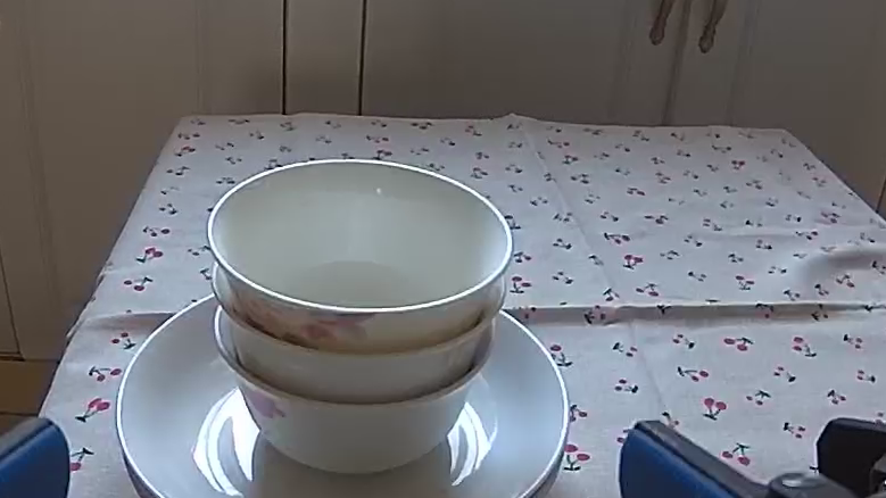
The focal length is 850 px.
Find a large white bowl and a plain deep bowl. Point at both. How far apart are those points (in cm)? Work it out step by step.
Large white bowl: pixel (295, 368), depth ≈ 27.9 cm
Plain deep bowl: pixel (332, 256), depth ≈ 34.4 cm
Gap across the image ≈ 3.7 cm
Depth gap = 34.4 - 27.9 = 6.5 cm
Distance = √(gap across the image² + depth gap²) = √(3.7² + 6.5²) = 7.5 cm
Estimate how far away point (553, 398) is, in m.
0.329
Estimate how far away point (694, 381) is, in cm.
40.8
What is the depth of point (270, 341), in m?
0.278
